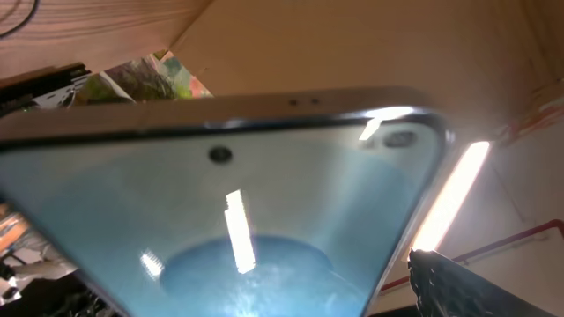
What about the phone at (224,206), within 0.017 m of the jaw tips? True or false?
False
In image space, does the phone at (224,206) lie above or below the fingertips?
Above
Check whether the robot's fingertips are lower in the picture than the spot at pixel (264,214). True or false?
True
